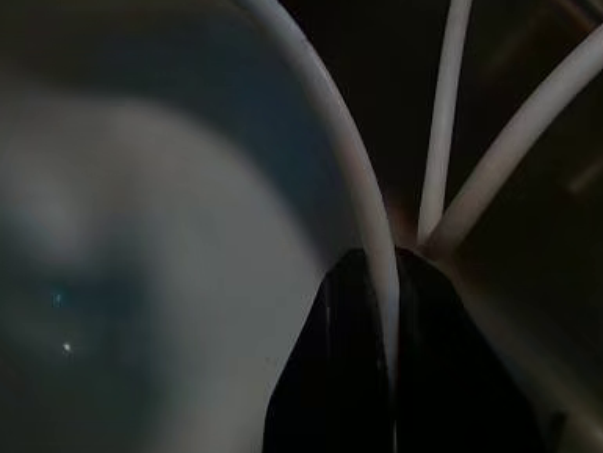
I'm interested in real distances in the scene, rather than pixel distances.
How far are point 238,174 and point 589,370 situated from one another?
38.2cm

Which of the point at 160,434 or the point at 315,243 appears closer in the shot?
the point at 315,243

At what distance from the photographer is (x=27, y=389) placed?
0.501ft

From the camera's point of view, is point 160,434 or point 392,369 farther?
point 160,434

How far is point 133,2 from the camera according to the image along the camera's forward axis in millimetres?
112

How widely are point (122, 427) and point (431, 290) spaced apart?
95 mm

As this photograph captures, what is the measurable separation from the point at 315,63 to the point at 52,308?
102 millimetres

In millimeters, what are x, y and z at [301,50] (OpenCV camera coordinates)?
(0, -24, 84)

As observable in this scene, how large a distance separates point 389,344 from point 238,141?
0.177 ft

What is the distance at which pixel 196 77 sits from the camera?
0.119 m

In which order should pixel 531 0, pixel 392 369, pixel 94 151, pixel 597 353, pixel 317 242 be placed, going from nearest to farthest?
1. pixel 392 369
2. pixel 317 242
3. pixel 94 151
4. pixel 531 0
5. pixel 597 353

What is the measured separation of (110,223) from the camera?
0.144 m

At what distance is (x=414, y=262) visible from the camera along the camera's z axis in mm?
87

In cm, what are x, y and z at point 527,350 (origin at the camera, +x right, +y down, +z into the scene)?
(15.5, 8.4, 43.2)

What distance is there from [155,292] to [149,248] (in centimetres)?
1.0

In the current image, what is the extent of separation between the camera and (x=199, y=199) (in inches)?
5.18

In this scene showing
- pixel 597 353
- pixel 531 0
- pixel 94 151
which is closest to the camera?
pixel 94 151

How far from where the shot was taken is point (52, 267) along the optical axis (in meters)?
0.151

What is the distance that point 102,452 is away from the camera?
149mm

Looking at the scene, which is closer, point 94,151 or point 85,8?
point 85,8

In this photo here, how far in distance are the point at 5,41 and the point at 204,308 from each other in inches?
2.70

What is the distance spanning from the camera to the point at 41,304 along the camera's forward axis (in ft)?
0.503

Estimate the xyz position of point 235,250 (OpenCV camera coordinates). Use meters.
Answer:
(-0.013, 0.004, 0.129)
